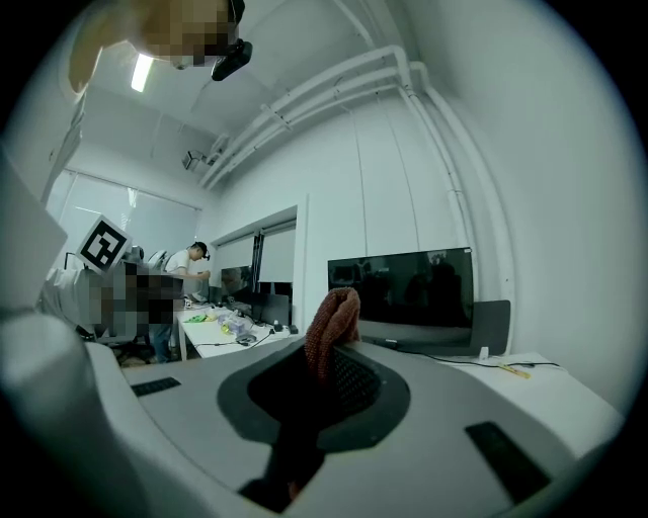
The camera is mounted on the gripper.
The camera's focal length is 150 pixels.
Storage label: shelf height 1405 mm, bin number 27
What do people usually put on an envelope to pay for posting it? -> A postage stamp
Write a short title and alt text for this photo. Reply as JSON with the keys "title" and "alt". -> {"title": "Office workspace from a wrist camera", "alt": "Fisheye view of a white room with a reddish-brown cloth in front of the camera, desks with screens, and people nearby."}
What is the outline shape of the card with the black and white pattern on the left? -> Square
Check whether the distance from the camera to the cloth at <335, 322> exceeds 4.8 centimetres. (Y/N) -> Y.
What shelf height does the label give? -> 1405 mm
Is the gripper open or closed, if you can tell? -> Can't tell for sure
